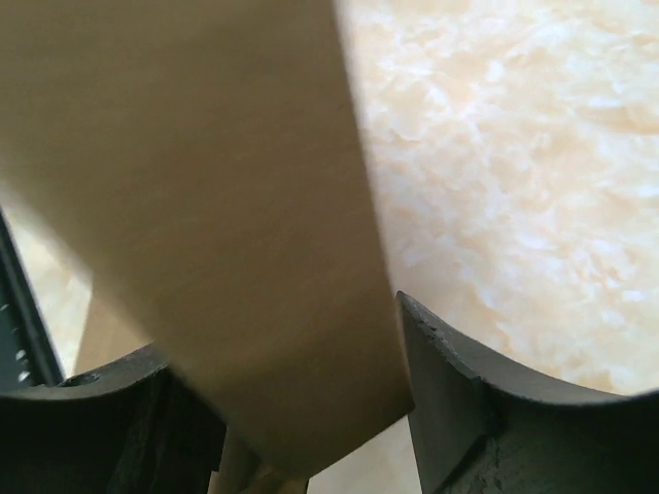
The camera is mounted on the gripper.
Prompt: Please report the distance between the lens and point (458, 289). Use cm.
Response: About 27.1 centimetres from the camera.

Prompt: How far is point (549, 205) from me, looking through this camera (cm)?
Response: Its depth is about 28.8 centimetres.

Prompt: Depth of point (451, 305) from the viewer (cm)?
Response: Depth: 26.7 centimetres.

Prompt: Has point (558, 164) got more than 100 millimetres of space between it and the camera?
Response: yep

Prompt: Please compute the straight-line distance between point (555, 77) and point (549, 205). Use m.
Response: That's roughly 0.125 metres.

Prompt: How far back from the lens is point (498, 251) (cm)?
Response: About 27.8 centimetres from the camera.

